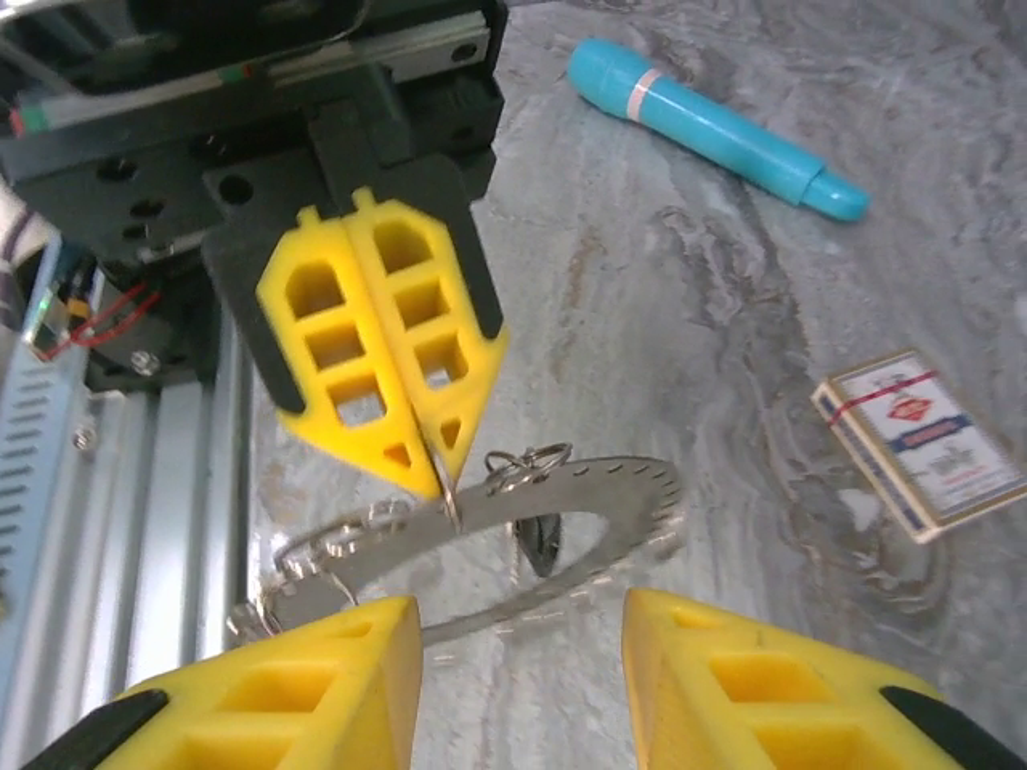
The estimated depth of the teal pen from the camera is 45 cm.
